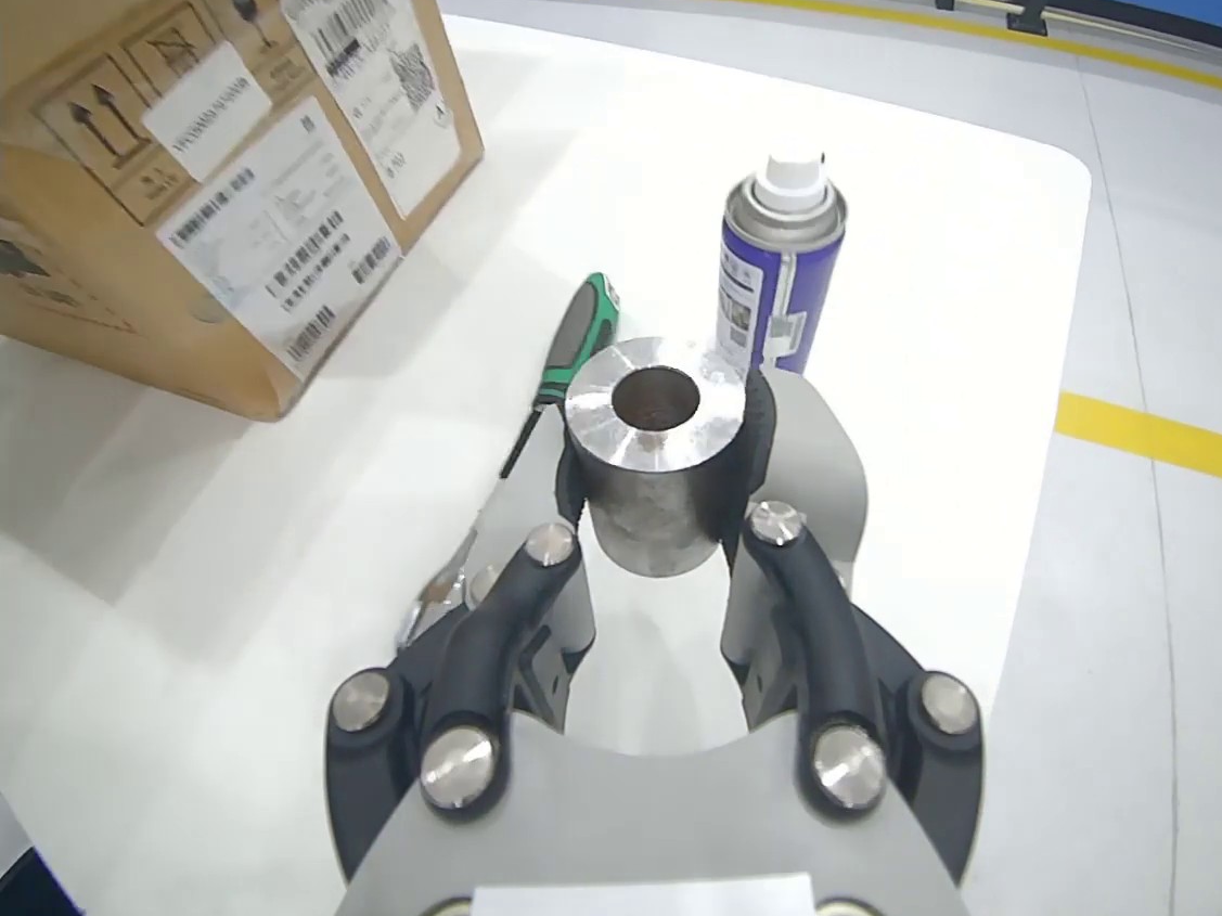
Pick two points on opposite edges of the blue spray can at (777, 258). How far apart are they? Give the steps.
True span ≈ 4.1 cm
Opposite edges: (720, 251), (834, 265)
Span in pixels = sqrt((834 - 720)^2 + (265 - 251)^2) = 115 px
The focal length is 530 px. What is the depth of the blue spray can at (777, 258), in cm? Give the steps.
Distance = focal length * true span / span in pixels = 530 * 4.1 / 115 = 18.9 cm
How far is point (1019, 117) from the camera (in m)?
1.454
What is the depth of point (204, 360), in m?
0.219
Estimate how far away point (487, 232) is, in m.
0.320
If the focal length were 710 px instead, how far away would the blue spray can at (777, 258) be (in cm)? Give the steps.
Distance = focal length * true span / span in pixels = 710 * 4.1 / 115 = 25.3 cm
